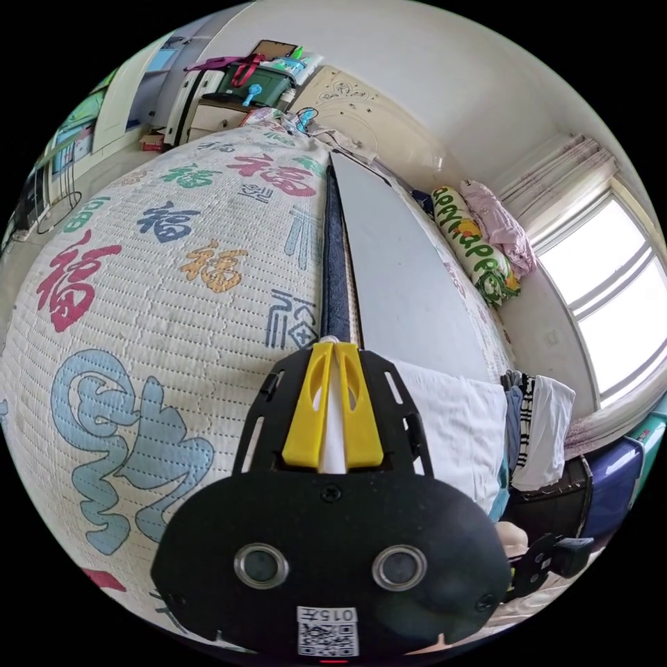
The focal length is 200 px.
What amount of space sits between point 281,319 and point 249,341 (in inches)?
2.15

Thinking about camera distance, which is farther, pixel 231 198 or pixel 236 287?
pixel 231 198

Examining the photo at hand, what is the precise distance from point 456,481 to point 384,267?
1.628 ft

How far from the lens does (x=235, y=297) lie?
23.1 centimetres

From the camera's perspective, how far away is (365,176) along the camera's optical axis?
3.101 feet

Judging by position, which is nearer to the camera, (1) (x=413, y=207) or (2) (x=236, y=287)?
(2) (x=236, y=287)

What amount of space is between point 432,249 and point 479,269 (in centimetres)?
82.9

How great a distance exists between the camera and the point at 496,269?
1.225m

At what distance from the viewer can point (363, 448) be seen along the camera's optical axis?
0.064 m

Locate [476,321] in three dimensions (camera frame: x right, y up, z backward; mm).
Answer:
(741, 100, -862)

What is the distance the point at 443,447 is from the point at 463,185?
250.6 cm

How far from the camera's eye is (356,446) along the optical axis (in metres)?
0.065

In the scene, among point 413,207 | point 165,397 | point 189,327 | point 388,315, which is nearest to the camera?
point 165,397

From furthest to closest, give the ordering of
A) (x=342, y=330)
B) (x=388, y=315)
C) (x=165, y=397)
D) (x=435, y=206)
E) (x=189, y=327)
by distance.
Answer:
(x=435, y=206)
(x=388, y=315)
(x=342, y=330)
(x=189, y=327)
(x=165, y=397)

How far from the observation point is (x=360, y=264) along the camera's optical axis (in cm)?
39.5

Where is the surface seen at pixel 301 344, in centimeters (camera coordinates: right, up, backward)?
(-4.4, -0.5, -25.9)

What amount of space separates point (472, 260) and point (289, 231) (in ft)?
5.332

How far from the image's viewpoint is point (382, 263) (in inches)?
17.79

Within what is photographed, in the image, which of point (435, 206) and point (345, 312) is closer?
point (345, 312)

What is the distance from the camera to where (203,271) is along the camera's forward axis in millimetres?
219

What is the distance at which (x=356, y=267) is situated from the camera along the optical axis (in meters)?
0.382

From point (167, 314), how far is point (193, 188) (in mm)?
310

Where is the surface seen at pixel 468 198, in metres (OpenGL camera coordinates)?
(1.381, 1.468, -1.411)
